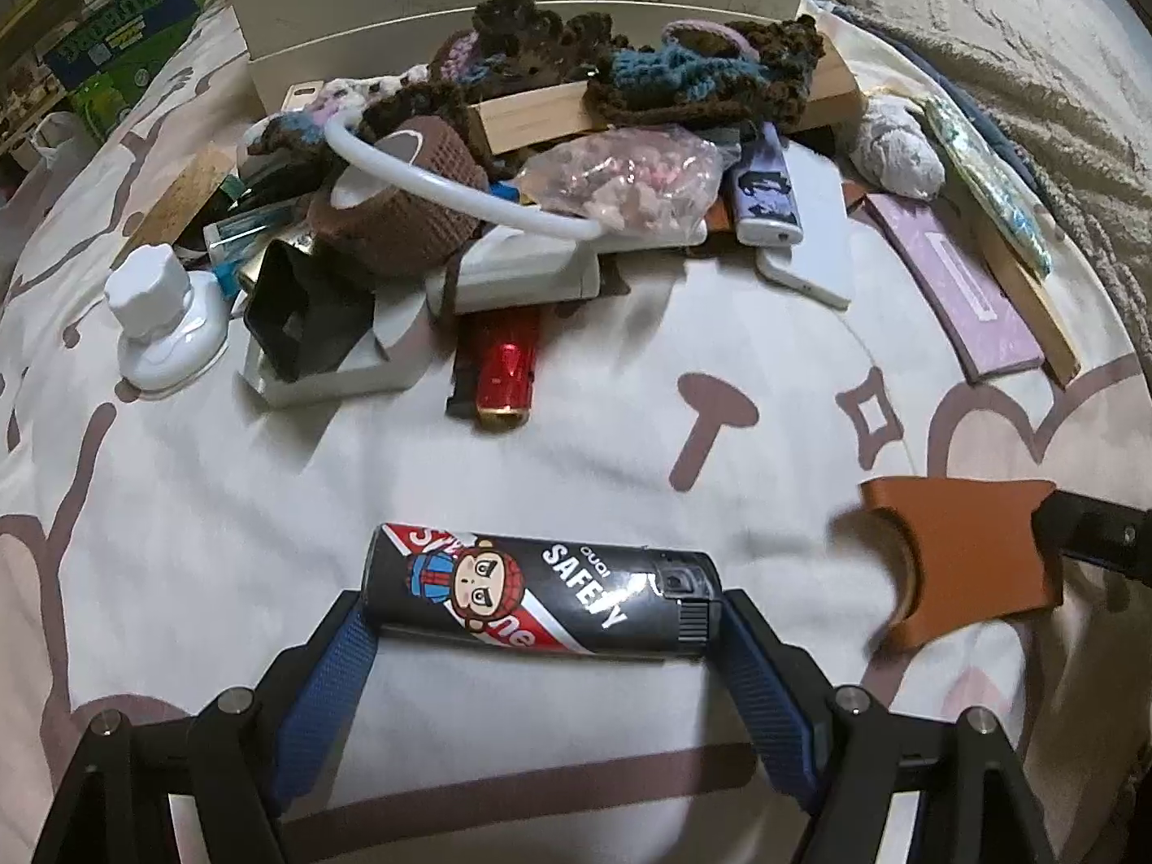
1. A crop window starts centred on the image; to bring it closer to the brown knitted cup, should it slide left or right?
left
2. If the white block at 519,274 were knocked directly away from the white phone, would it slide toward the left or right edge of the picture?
left
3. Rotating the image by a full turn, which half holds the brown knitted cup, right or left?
left
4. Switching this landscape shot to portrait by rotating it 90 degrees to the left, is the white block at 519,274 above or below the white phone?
below
